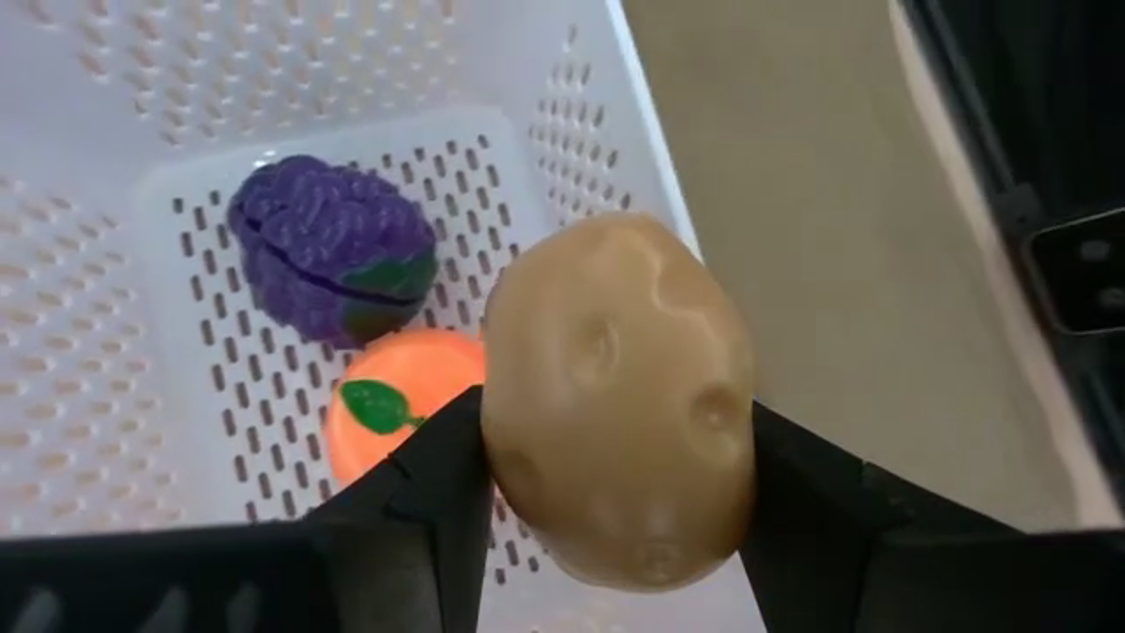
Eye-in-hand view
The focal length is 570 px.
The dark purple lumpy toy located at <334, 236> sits 142 millimeters from the camera.
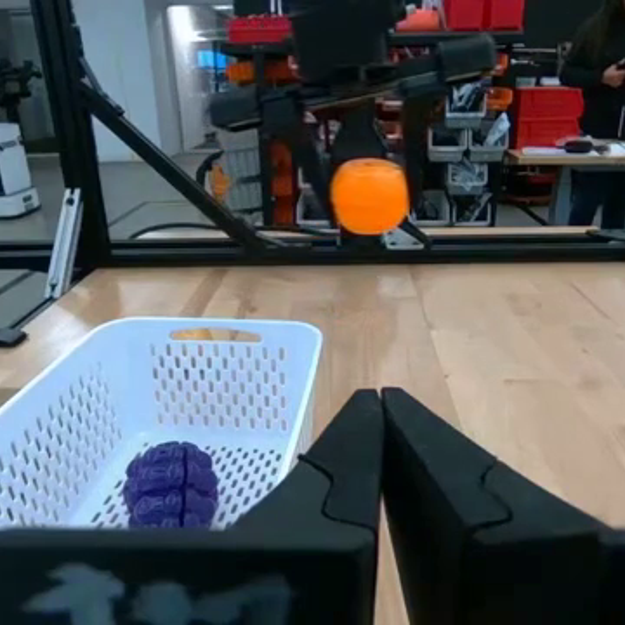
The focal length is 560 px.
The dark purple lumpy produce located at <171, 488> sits 281 millimeters from the camera.
